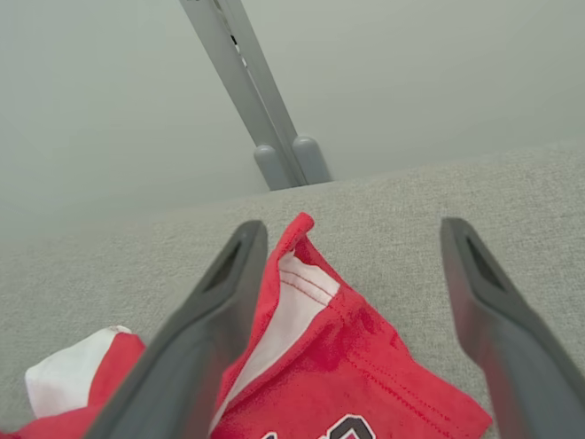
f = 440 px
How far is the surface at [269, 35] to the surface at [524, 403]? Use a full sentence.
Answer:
A string stretched from the surface at [269, 35] to the surface at [524, 403] would measure 58.0 cm.
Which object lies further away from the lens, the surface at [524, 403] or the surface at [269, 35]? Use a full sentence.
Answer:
When the surface at [524, 403] and the surface at [269, 35] are compared by camera distance, the farther is the surface at [269, 35].
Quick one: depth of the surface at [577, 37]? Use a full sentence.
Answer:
As far as I can tell, the surface at [577, 37] is 49.3 cm from the camera.
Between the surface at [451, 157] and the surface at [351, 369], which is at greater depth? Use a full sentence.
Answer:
Of the surface at [451, 157] and the surface at [351, 369], the one with the larger depth is the surface at [451, 157].
